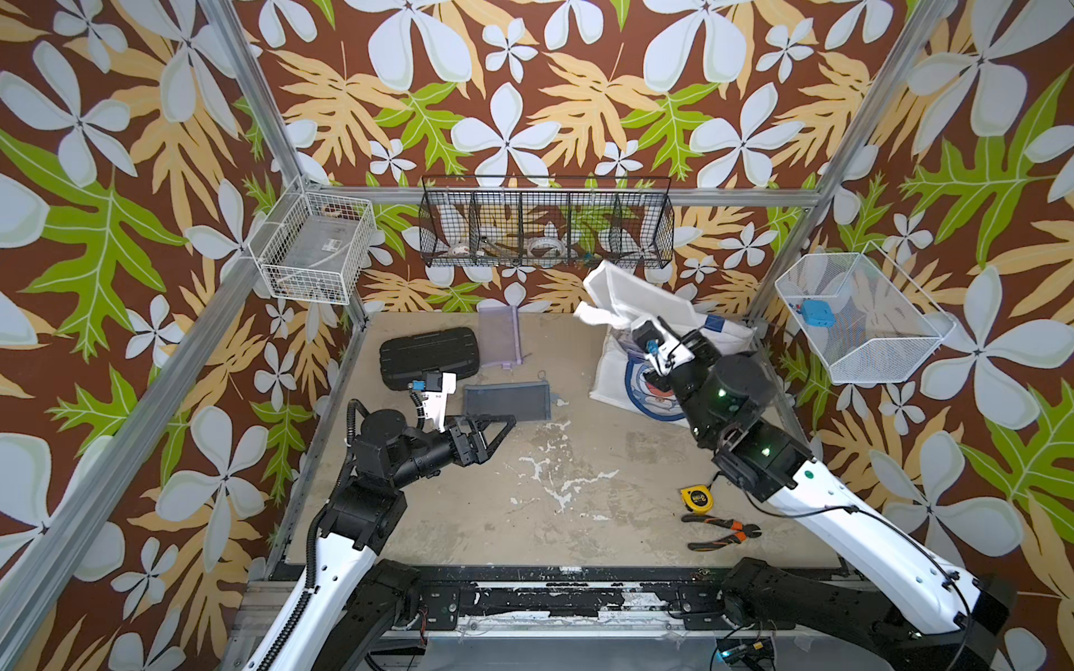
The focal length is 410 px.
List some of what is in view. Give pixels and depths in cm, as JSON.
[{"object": "yellow tape measure", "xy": [696, 499], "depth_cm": 86.5}, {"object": "orange black pliers", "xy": [739, 531], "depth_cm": 84.0}]
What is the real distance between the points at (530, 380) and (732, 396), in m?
0.678
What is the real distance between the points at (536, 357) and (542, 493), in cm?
38.1
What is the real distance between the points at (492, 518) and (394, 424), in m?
0.427
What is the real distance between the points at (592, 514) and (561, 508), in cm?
6.6
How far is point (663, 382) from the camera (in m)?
0.608
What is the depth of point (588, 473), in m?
0.925
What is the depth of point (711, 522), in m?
0.853
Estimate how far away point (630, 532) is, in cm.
84.9
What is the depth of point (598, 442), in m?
0.975
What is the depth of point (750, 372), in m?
0.469
